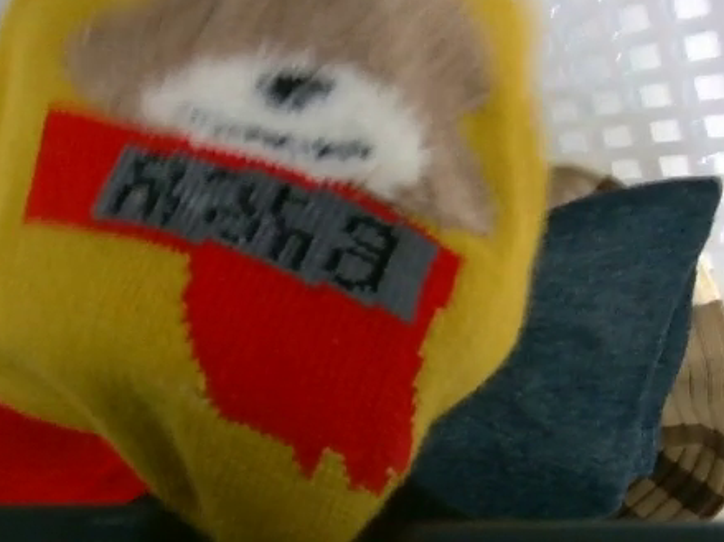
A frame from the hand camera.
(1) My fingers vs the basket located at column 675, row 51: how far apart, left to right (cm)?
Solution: 9.0 centimeters to the right, more or less.
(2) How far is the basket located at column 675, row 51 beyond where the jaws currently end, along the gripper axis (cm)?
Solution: The basket located at column 675, row 51: 6.5 centimeters.
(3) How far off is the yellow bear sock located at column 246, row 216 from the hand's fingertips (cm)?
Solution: That's about 8.3 centimeters.
